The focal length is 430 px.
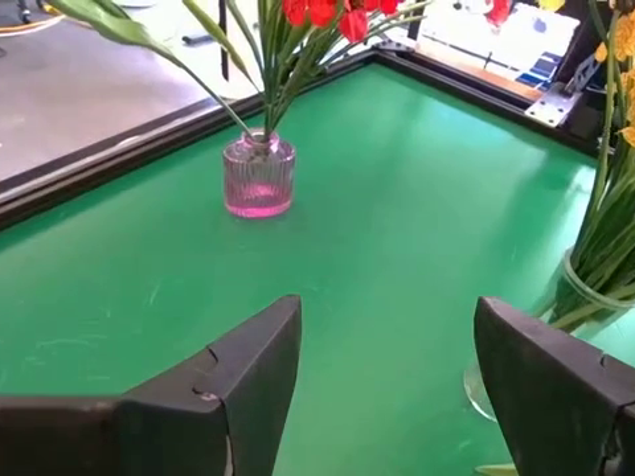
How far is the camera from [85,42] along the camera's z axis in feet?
8.364

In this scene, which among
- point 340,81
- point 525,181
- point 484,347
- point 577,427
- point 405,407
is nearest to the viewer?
point 577,427

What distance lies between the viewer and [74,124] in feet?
6.421

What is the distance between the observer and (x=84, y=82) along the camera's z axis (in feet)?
7.323

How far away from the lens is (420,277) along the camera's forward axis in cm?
42.8

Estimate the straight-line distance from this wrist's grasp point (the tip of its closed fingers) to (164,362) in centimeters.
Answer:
26.0

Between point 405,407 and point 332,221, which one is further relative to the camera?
point 332,221

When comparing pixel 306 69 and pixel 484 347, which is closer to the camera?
pixel 484 347

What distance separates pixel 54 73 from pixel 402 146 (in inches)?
91.15

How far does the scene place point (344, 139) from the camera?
0.601 m

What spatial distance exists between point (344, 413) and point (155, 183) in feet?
1.026

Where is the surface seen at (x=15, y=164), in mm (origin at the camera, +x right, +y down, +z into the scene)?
(-1175, -285, 1708)

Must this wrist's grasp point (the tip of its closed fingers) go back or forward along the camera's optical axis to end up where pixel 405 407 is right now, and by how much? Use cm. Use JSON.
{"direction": "forward", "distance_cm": 21.6}

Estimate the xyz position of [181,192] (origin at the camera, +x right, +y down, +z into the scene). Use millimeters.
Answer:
(-145, -49, 466)

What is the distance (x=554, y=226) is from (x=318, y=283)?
0.320 meters

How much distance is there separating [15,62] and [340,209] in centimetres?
252.4

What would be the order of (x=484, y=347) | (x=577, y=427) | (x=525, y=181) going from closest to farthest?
(x=577, y=427) → (x=484, y=347) → (x=525, y=181)

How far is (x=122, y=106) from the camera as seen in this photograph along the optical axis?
212.5cm

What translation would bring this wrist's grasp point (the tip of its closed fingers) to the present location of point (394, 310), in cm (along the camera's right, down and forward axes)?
(5.7, 4.7, 28.6)

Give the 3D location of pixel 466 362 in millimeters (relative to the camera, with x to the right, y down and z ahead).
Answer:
(128, 108, 361)

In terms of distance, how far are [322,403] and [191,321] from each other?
0.409ft

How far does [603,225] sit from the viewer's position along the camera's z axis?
21.1 cm

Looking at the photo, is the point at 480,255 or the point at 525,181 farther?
the point at 525,181

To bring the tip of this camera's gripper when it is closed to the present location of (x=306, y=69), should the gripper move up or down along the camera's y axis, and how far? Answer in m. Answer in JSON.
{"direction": "up", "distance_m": 0.173}

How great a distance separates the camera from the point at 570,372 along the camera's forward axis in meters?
0.062

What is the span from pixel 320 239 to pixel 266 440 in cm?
36.5

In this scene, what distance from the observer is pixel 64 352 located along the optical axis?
1.035 ft
